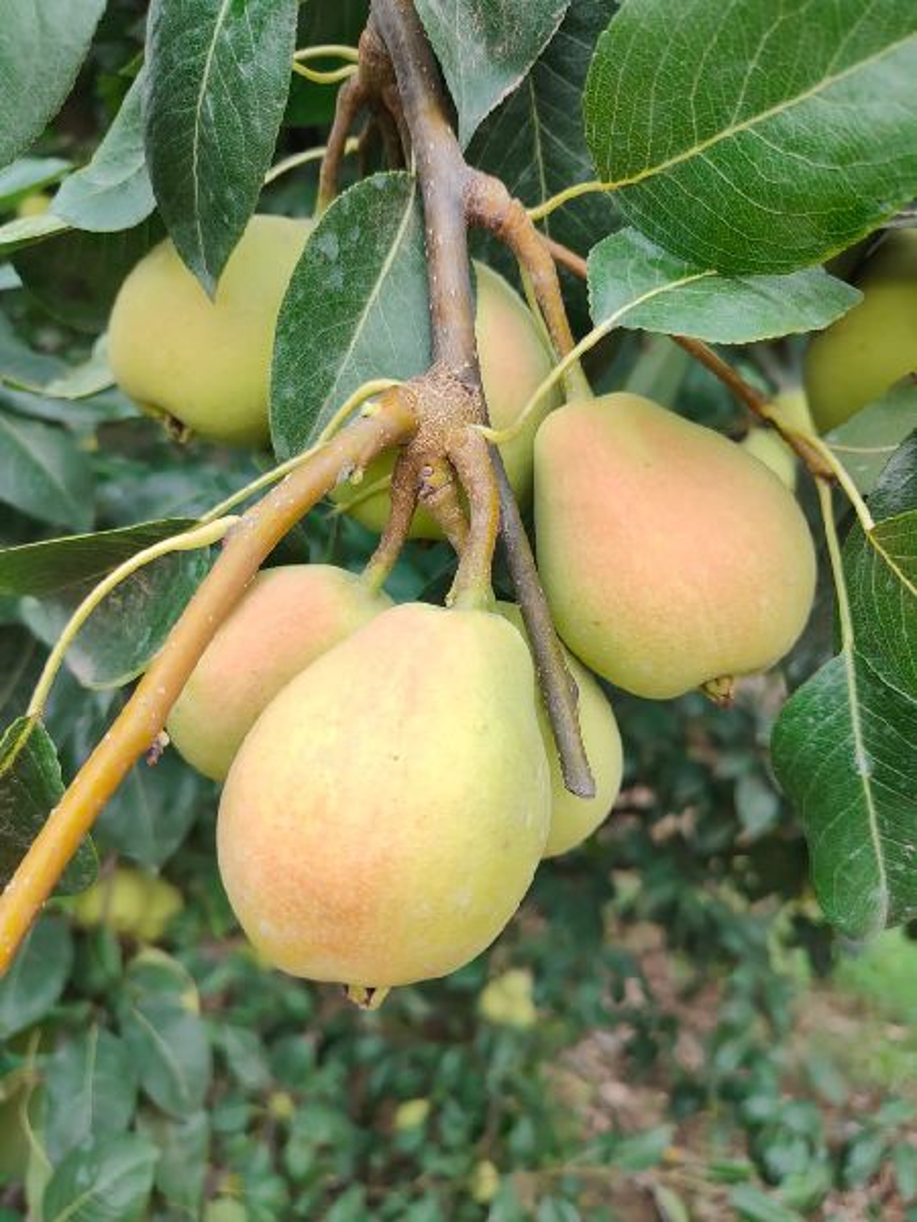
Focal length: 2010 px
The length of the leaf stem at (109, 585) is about 2.3 inches.
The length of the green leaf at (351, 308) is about 2.9 inches.
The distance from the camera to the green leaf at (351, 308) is 19.2 inches.
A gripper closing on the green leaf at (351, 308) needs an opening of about 1.4 inches.
